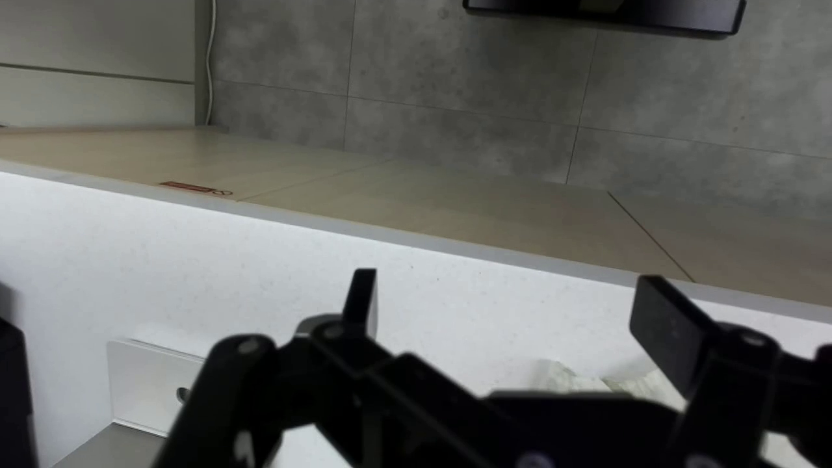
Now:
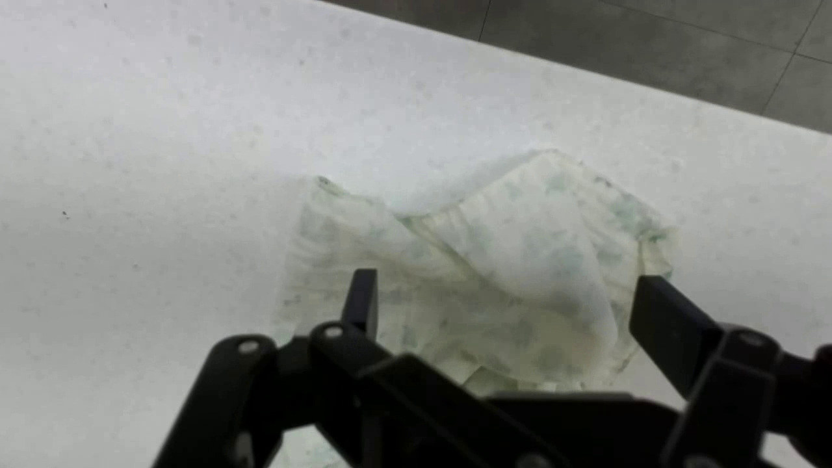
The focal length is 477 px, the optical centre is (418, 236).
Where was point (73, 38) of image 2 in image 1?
[418, 293]
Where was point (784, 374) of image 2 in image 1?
on the gripper
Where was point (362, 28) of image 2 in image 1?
[576, 285]
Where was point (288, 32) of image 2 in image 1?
[535, 288]
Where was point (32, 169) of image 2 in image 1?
hidden
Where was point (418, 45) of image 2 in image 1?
[608, 292]
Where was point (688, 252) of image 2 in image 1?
hidden
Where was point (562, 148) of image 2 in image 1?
hidden
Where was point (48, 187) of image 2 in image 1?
hidden
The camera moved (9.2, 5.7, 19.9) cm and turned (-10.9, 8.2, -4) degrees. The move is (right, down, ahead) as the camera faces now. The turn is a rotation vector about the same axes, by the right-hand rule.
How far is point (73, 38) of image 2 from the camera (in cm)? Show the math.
Same point in image 1: (418, 293)
Lens distortion: small
Corrected for the turn = (418, 293) rotated by (10.9, -8.2, 4) degrees = (348, 199)
Disparity in x = 348 − 73 = 275 px
Pixels from centre = 348 − 418 = -70 px
Depth = (focal length × move right − pixels from centre × move ahead) / disparity = (477 × 9.2 − (-70) × 19.9) / 275 = (4388.4 − (-1393)) / 275 = 5781.4 / 275 = 21.0 cm
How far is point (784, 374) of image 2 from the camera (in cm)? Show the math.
Same point in image 1: it moves with the camera, so can't triangulate
Estimated depth ≈ 11.2 cm
